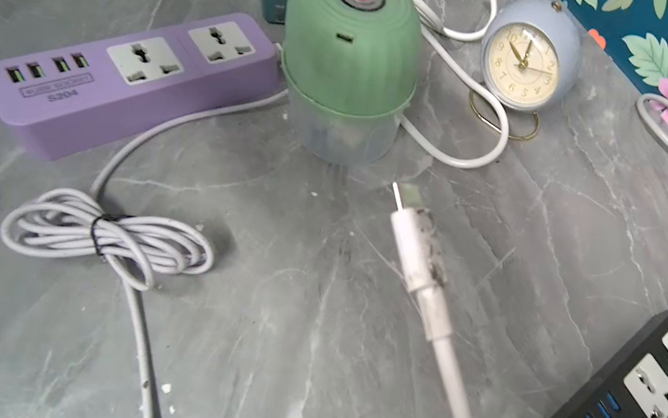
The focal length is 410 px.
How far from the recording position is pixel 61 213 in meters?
0.301

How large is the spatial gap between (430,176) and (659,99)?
1.063ft

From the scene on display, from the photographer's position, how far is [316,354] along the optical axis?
0.265 meters

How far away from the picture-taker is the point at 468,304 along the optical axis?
28.4 cm

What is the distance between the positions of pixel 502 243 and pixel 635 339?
12.3cm

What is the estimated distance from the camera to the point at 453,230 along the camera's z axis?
0.313 m

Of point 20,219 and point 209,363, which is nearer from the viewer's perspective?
point 209,363

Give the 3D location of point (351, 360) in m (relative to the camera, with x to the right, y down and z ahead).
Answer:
(0.013, 0.088, 0.263)

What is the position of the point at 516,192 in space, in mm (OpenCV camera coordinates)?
(160, -15, 336)

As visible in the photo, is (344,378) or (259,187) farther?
(259,187)

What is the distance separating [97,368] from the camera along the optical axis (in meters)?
0.260

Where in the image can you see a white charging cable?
(420, 272)

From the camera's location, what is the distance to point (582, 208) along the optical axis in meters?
0.332

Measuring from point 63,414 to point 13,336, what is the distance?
4.8 centimetres

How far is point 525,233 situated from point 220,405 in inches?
9.42

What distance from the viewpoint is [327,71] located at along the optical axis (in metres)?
0.258

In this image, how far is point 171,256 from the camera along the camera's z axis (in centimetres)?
28.5

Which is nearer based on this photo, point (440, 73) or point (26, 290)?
point (26, 290)
